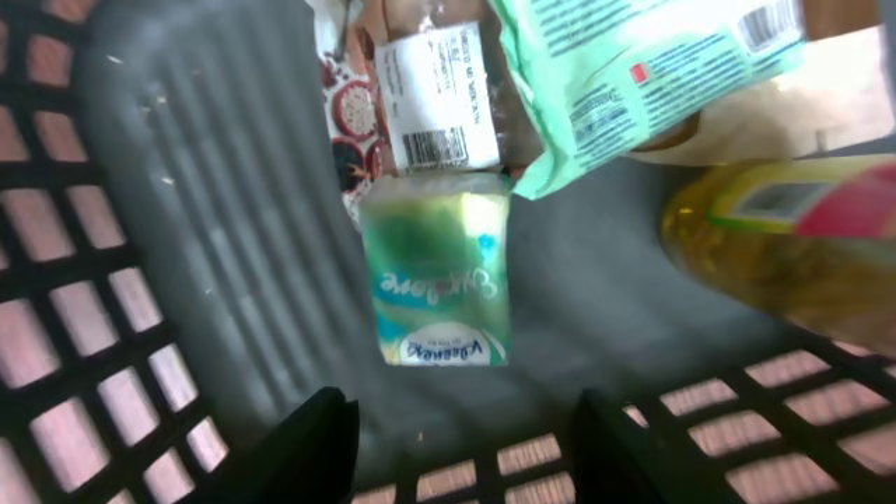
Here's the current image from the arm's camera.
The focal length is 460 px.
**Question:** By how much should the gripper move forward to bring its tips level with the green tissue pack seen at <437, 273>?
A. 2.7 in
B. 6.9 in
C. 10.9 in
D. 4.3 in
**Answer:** A

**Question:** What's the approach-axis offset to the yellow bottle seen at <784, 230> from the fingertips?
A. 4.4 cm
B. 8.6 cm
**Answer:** A

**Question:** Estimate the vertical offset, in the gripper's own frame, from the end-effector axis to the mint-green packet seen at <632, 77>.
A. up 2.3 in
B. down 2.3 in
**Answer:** A

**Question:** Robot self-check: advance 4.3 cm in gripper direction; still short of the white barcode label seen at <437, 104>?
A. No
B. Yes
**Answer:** B

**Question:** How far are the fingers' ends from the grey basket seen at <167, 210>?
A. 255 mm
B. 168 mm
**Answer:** B

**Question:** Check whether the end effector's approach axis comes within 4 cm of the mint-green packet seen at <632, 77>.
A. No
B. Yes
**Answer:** A

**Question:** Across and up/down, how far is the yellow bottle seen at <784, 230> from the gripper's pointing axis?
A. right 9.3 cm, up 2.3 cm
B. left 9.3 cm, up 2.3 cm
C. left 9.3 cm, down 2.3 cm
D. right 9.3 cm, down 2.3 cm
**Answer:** A

